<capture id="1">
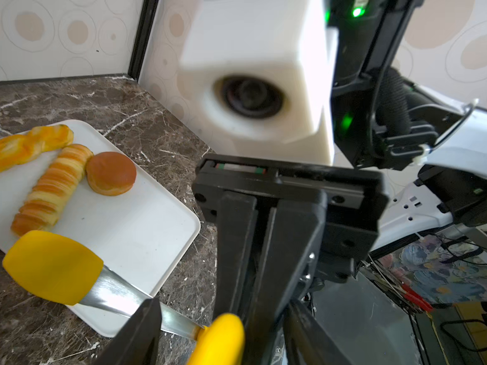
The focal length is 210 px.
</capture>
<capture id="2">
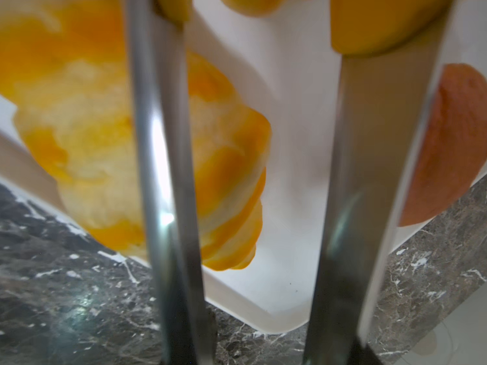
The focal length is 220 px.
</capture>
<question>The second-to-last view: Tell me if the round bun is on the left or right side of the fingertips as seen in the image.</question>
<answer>left</answer>
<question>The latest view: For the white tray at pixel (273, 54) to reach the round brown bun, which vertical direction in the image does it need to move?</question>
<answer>down</answer>
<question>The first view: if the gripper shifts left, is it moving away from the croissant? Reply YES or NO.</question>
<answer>NO</answer>
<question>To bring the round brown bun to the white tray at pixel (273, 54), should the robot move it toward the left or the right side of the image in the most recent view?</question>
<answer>left</answer>
